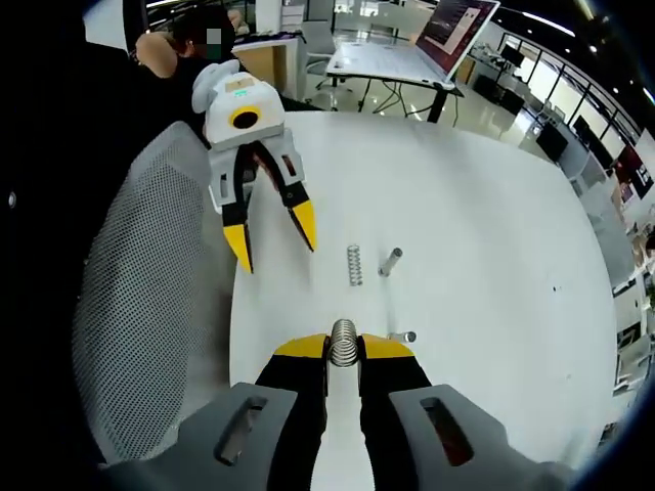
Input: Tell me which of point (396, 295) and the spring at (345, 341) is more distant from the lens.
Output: point (396, 295)
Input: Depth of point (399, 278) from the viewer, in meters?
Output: 0.276 m
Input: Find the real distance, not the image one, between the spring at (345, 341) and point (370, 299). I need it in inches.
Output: 6.1 in
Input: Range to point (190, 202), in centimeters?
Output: 22.6 cm
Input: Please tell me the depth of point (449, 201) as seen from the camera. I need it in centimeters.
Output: 35.3 cm
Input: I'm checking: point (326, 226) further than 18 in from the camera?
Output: no
